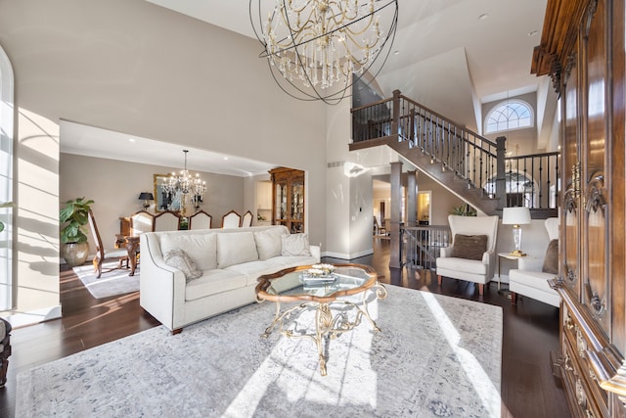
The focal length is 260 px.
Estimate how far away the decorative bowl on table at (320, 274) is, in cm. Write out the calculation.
Endpoints: (299, 277), (334, 273)
Actual size ≈ 34.0 cm
Size in pixels = √((334 − 299)² + (277 − 273)²) = 35 px
Distance from the camera = focal length × actual size ÷ size in pixels = 260 × 34.0 ÷ 35 = 252.6 cm
